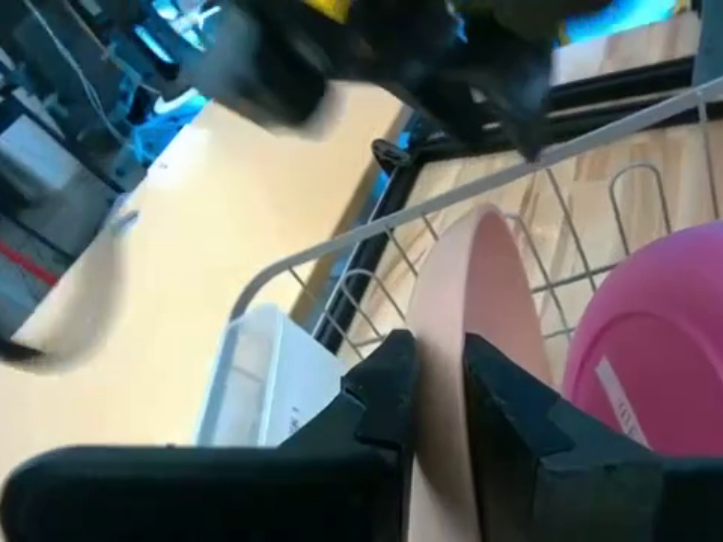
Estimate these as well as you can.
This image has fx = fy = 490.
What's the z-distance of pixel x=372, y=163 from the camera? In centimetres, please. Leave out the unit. 64.0
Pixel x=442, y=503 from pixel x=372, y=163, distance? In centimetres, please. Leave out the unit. 58.3
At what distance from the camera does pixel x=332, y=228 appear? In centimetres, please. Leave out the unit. 59.7
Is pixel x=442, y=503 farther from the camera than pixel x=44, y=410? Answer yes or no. no
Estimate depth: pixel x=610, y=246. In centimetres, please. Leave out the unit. 37.8
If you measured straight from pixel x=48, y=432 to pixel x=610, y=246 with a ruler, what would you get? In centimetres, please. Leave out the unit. 70.4
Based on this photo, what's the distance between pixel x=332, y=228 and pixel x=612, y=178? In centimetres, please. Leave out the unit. 31.3
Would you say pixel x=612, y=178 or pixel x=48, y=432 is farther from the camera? pixel x=48, y=432
